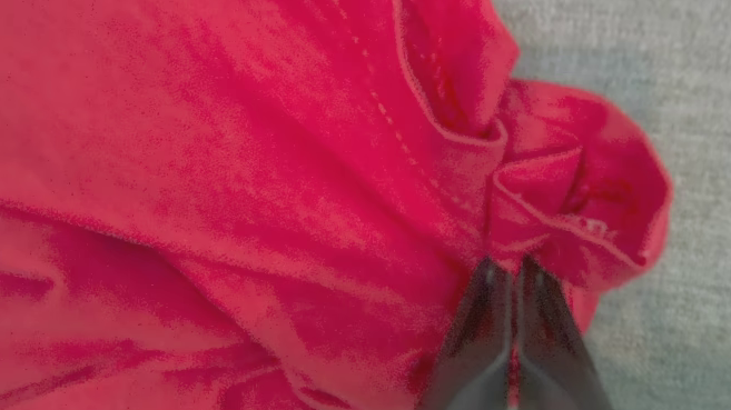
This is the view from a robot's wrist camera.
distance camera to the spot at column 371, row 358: 4.0 inches
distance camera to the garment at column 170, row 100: 4.2 inches
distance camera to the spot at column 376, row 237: 3.9 inches
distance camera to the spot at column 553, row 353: 2.8 inches
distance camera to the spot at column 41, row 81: 4.4 inches
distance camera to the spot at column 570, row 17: 3.4 inches
